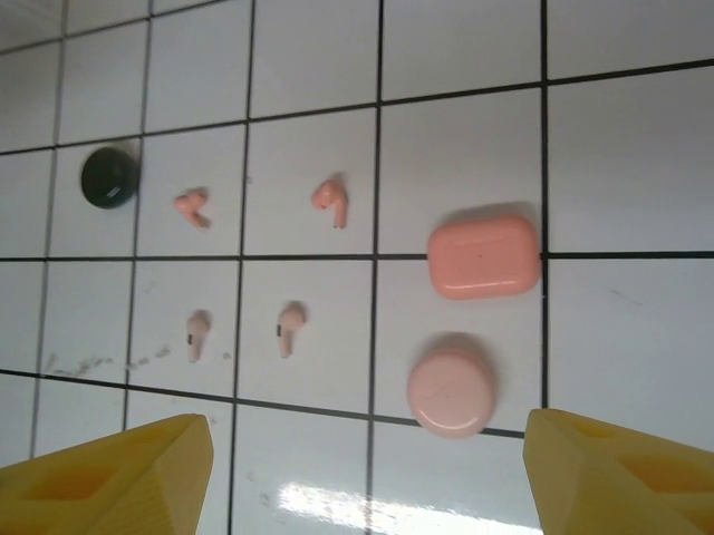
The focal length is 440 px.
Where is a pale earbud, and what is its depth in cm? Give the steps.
Position in the image: (330, 194)
Edges: (319, 186), (346, 213)
Size in the image = √((346 - 319)² + (213 - 186)²) = 38 px
Actual size ≈ 2.4 cm
Depth = focal length × actual size / size in the image = 440 × 2.4 / 38 = 27.8 cm
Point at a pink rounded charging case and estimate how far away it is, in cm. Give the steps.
Position in the image: (450, 389)
Edges: (451, 349), (451, 437)
Size in the image = 437 - 349 = 88 px
Actual size ≈ 4.8 cm
Depth = focal length × actual size / size in the image = 440 × 4.8 / 88 = 24.0 cm
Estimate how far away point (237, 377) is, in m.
0.308
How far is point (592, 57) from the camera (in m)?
0.245
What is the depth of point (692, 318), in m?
0.221
